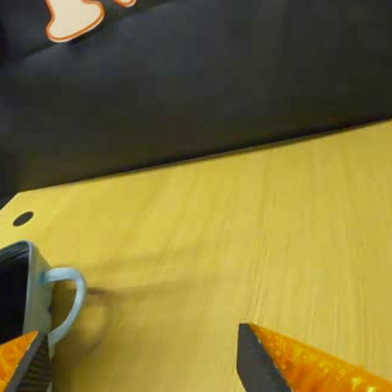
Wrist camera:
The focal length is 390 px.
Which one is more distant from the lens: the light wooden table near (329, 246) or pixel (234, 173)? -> pixel (234, 173)
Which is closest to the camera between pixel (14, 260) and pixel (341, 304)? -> pixel (341, 304)
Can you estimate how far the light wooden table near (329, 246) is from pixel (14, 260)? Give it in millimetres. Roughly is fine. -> 445 millimeters
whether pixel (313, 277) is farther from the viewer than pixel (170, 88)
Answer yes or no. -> no
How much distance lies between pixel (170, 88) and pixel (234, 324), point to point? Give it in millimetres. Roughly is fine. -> 480 millimeters
